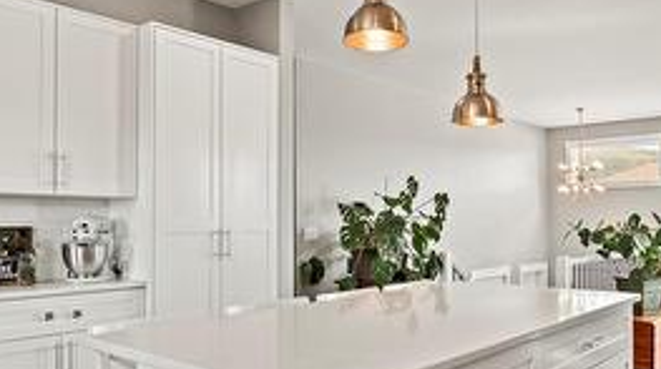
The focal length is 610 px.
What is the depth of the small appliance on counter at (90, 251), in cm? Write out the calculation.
Edges: (87, 215), (87, 279)
Actual size ≈ 33.4 cm
Size in pixels = 279 - 215 = 64 px
Depth = focal length × actual size / size in pixels = 610 × 33.4 / 64 = 318.3 cm
